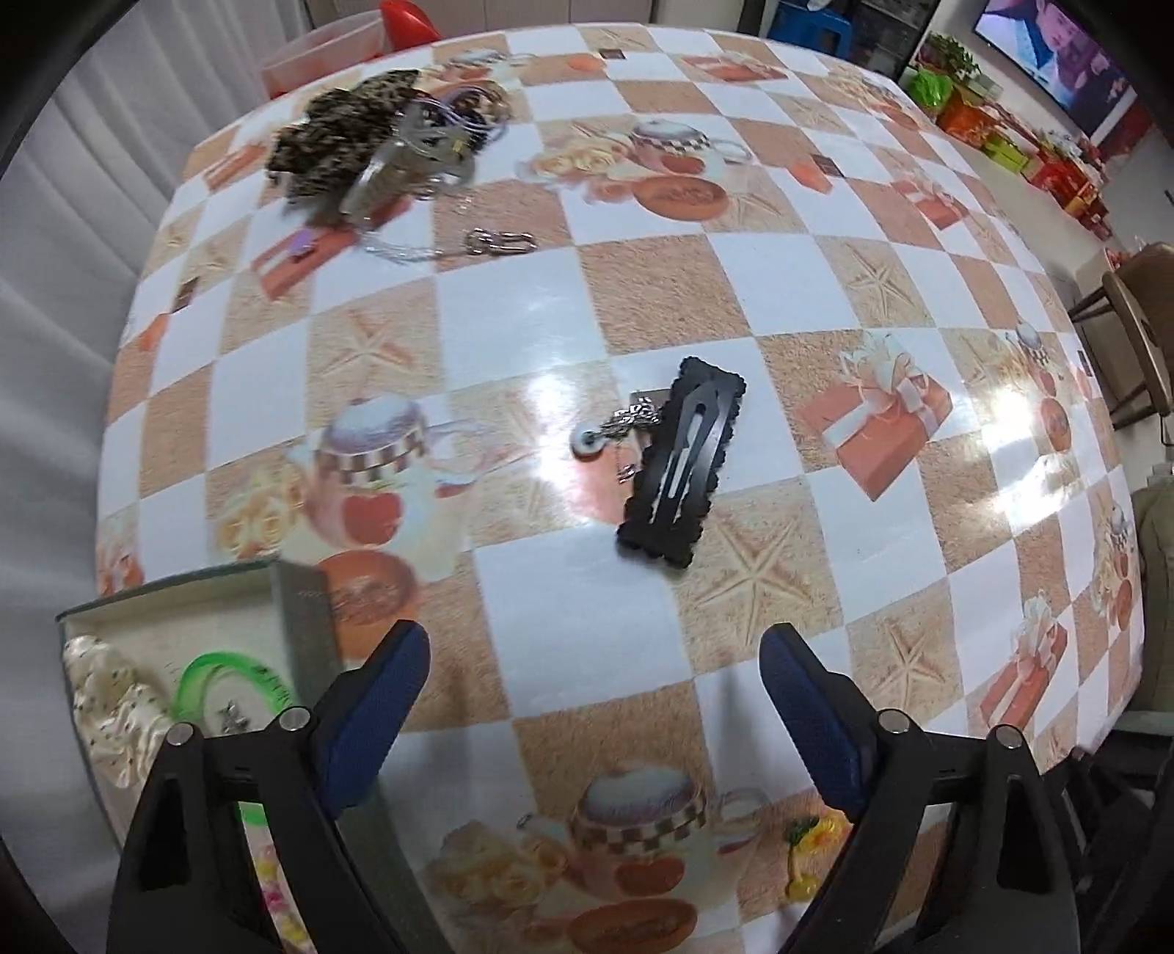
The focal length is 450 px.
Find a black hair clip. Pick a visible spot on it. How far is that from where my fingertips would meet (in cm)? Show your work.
Where the fingertips would meet: at (590, 619), depth ~ 13.1 cm
Black hair clip: at (684, 461), depth ~ 16.2 cm
Ahead = object depth - fingertip depth = 16.2 - 13.1 = 3.1 cm
Right of the fingertips ~ 3.4 cm
Down from the fingertips ~ -4.9 cm
Straight-line distance = sqrt(ahead**2 + right**2 + down**2) = sqrt(3.1**2 + 3.4**2 + (-4.9)**2) = 6.7 cm
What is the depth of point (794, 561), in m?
0.16
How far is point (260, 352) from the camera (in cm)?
17.4
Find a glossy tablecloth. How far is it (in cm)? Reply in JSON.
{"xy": [514, 309], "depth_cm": 18.0}
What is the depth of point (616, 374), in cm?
17.5
